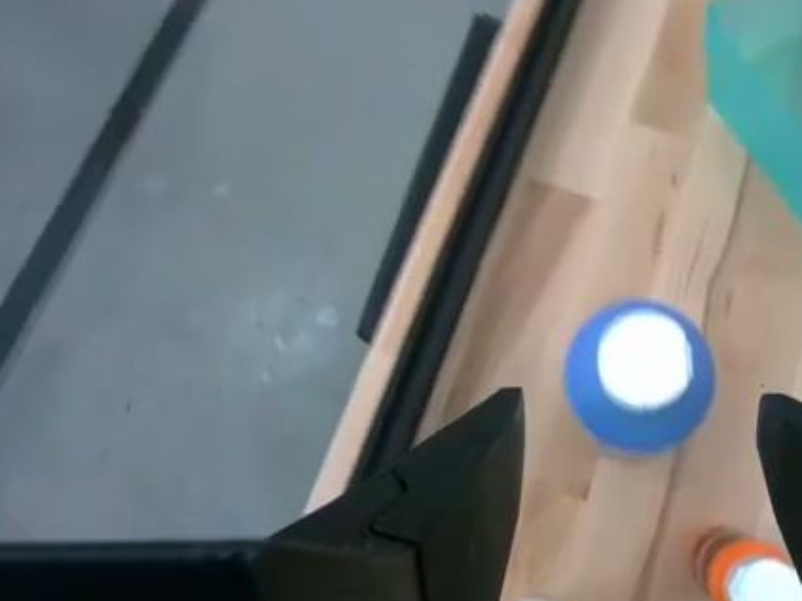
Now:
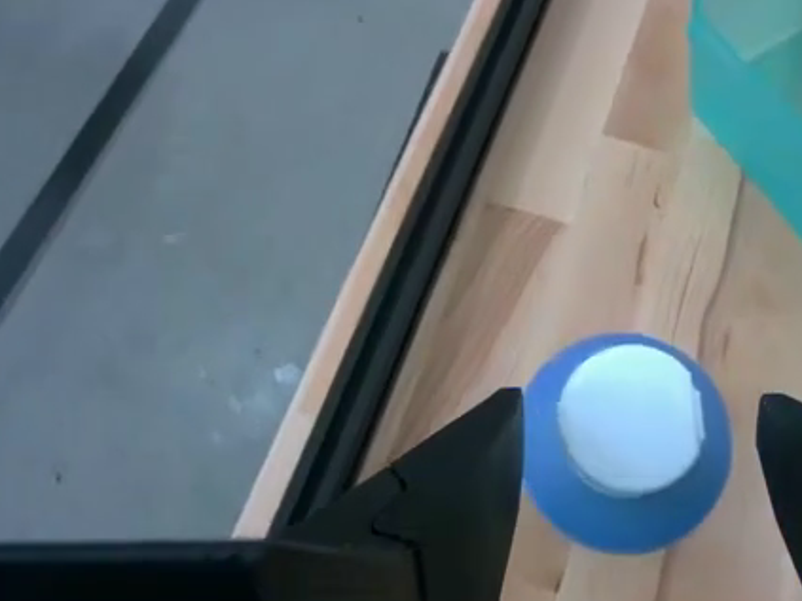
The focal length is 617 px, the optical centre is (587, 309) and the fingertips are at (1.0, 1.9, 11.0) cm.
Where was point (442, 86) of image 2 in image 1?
[491, 77]
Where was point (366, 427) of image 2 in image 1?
[433, 369]
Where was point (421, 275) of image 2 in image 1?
[476, 243]
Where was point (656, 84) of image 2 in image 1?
[676, 74]
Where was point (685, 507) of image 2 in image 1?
[680, 422]
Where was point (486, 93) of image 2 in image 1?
[530, 86]
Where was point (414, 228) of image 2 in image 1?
[470, 204]
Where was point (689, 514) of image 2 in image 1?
[683, 428]
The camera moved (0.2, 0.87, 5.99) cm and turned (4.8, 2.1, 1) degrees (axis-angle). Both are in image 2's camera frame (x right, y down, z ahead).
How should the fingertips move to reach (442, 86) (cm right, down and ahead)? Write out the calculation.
Same point in image 1: (491, 77)
Lens distortion: small
Without the rotation = (491, 77) rotated by (-4.8, -2.1, -1) degrees = (467, 135)
Shift in y = 135 − 86 = 49 px
Pixels from centre = 135 − 309 = -174 px
Depth = (focal length × move down − pixels from centre × move ahead) ÷ shift = (617 × 0.87 − (-174) × 5.99) ÷ 49 = (536.79 − (-1042.26)) ÷ 49 = 1579.05 ÷ 49 = 32.2 cm
Right of the camera = (x − centre x) × depth ÷ focal length = (442 − 587) × 32.2 ÷ 617 = -7.6 cm
Down from the camera = (y − centre y) × depth ÷ focal length = (86 − 309) × 32.2 ÷ 617 = -11.6 cm
From the fingertips = (right, down, depth) − fingertips = (-7.6, -11.6, 32.2) − (1.0, 1.9, 11.0) = (-8.6, -13.5, 21.2) cm
If I closed now, would that point be between the fingertips? no
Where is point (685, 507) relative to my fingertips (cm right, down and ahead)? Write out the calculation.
Same point in image 1: (680, 422)
Lens distortion: small
Without the rotation = (680, 422) rotated by (-4.8, -2.1, -1) degrees = (661, 474)
Shift in y = 474 − 507 = -33 px
Pixels from centre = 474 − 309 = 165 px
Depth = (focal length × move down − pixels from centre × move ahead) ÷ shift = (617 × 0.87 − 165 × 5.99) ÷ (-33) = (536.79 − 988.35) ÷ (-33) = -451.56 ÷ (-33) = 13.7 cm
Right of the camera = (x − centre x) × depth ÷ focal length = (685 − 587) × 13.7 ÷ 617 = 2.2 cm
Down from the camera = (y − centre y) × depth ÷ focal length = (507 − 309) × 13.7 ÷ 617 = 4.4 cm
From the fingertips = (right, down, depth) − fingertips = (2.2, 4.4, 13.7) − (1.0, 1.9, 11.0) = (1.2, 2.5, 2.7) cm
If I closed now, would that point be between the fingertips? no
